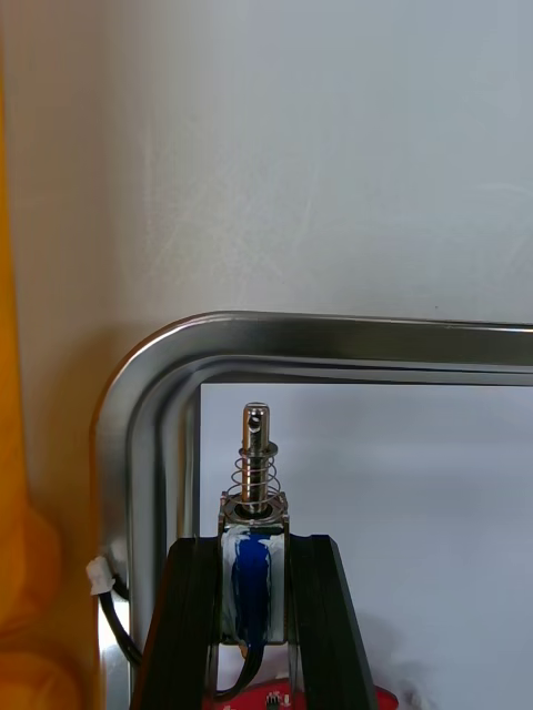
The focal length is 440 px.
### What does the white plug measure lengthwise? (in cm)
About 1.1 cm.

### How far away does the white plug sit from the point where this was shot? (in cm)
About 13.5 cm.

